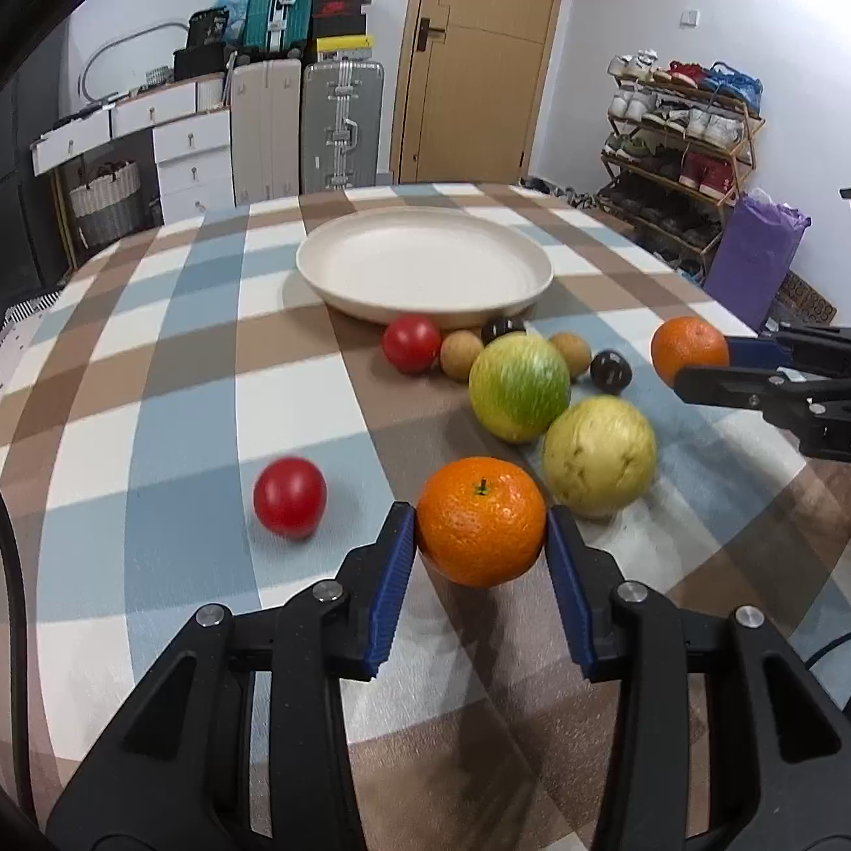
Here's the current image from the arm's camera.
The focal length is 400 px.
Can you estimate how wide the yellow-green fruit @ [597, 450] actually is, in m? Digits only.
0.058
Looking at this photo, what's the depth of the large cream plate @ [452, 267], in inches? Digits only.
14.6
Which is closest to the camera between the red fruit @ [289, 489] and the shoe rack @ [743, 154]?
red fruit
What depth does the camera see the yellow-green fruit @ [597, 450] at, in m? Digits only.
0.177
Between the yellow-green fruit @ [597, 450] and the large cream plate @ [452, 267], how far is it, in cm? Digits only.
26.0
